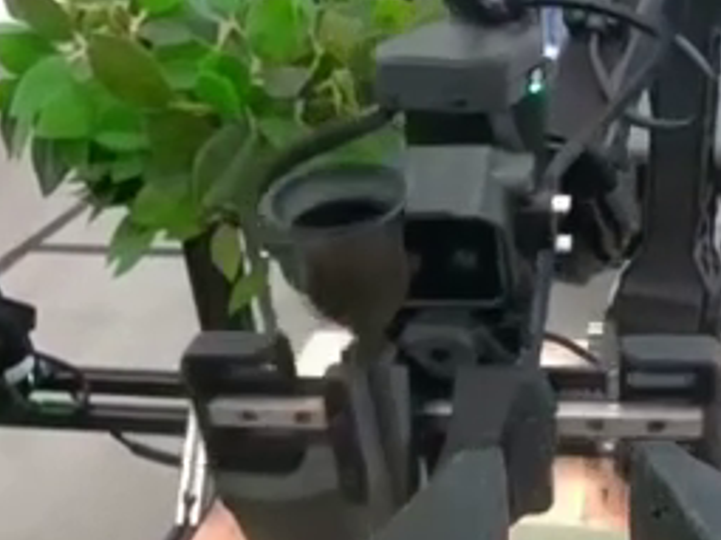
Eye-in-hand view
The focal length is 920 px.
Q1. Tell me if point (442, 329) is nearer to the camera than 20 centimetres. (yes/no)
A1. No

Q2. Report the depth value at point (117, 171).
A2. Somewhere near 43.3 centimetres.

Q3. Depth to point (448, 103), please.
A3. Point (448, 103) sits about 33.9 centimetres away.

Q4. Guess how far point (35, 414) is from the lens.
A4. Maybe 86.3 centimetres.

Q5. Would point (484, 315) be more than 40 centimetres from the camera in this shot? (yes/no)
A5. No

